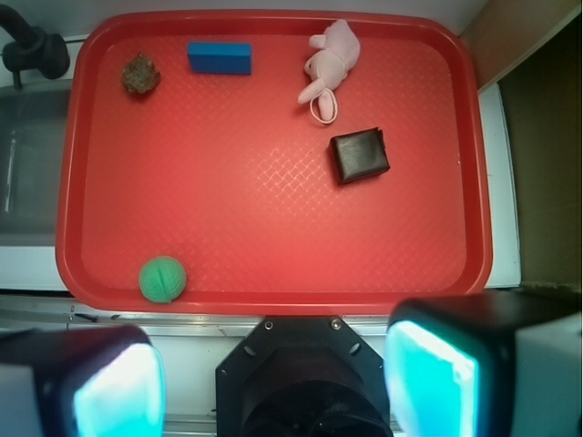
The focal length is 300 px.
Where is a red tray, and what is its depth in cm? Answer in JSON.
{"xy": [272, 237], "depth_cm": 31.3}
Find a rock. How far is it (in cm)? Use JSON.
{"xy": [141, 74], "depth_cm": 30.5}
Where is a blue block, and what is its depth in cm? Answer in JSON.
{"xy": [219, 57], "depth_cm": 30.7}
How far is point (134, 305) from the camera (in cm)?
28.8
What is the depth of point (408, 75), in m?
0.331
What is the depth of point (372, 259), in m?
0.313
